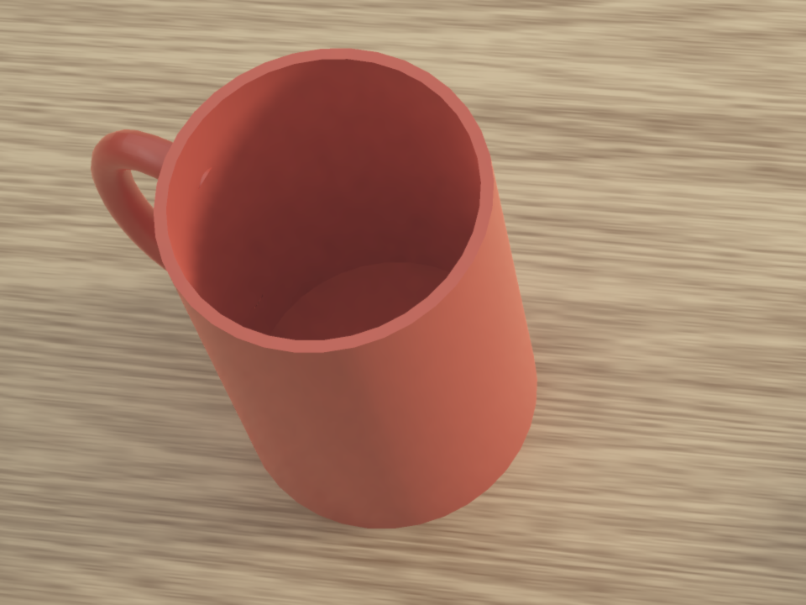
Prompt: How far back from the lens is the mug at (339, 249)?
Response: around 68.3 centimeters

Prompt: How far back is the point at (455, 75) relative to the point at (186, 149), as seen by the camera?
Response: around 12.7 centimeters

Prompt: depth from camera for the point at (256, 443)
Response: around 65.0 centimeters

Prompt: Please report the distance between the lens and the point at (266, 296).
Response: around 67.5 centimeters

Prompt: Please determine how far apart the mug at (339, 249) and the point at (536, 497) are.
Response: around 8.6 centimeters

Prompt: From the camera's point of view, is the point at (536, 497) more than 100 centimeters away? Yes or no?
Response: no

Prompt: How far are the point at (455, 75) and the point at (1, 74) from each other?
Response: around 13.6 centimeters

